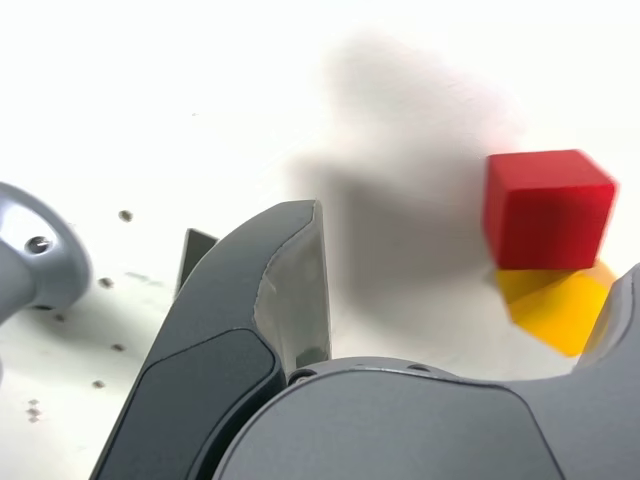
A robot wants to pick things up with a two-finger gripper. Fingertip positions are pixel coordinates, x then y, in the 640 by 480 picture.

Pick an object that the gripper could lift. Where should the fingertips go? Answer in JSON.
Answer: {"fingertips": [[466, 241], [608, 142]]}

